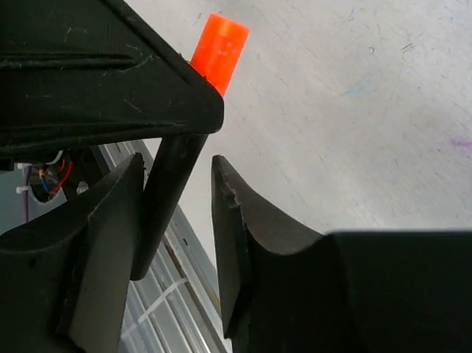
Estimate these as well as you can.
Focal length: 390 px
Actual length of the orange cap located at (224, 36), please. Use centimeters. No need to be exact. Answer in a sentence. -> Measured end to end, the orange cap located at (224, 36) is approximately 2 cm.
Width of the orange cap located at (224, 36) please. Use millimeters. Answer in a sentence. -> The orange cap located at (224, 36) measures 14 mm across.
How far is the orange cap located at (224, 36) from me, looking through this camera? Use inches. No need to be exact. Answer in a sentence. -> Seen from the camera, the orange cap located at (224, 36) lies at a depth of 5 in.
